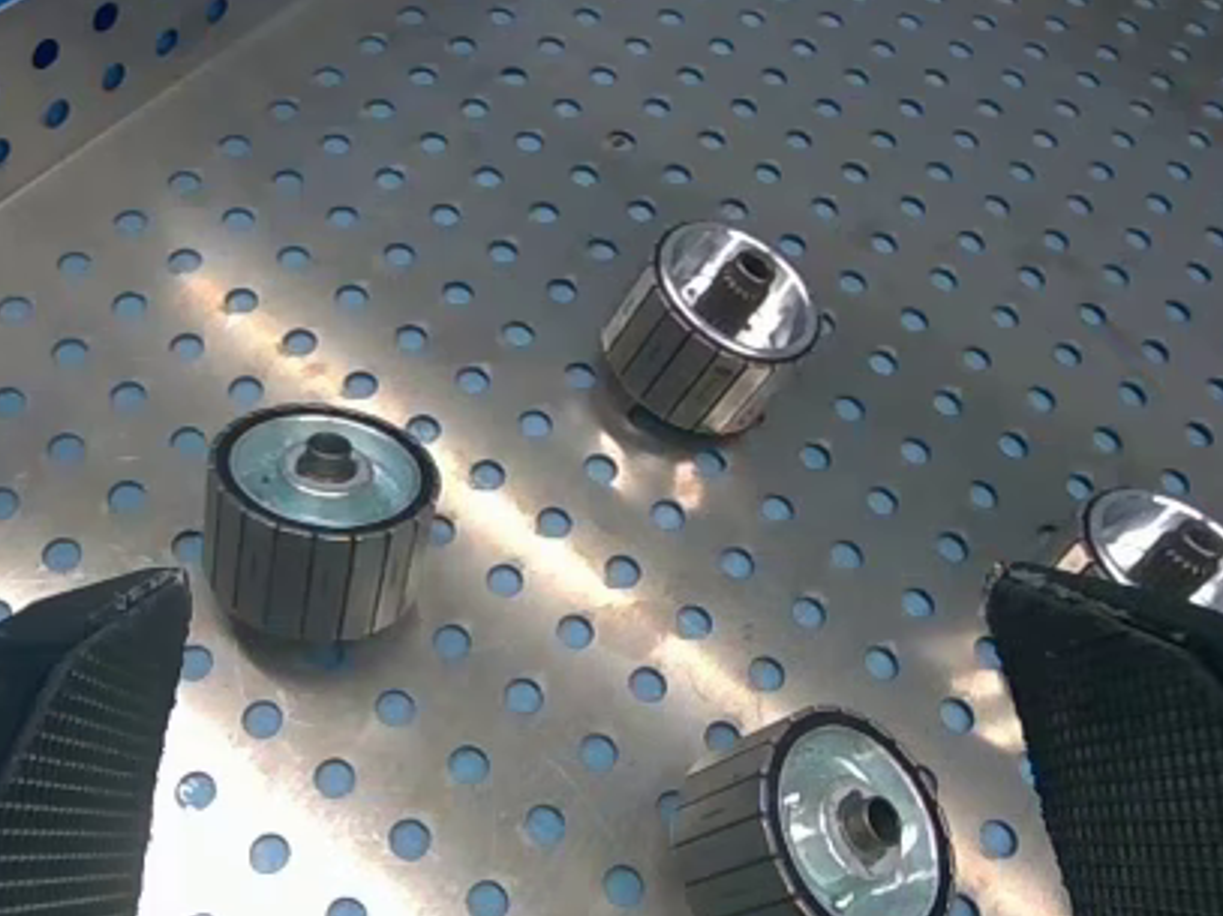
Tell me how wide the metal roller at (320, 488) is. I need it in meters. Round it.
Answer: Around 0.04 meters across.
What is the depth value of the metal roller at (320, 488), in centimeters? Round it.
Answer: Roughly 19 centimeters.
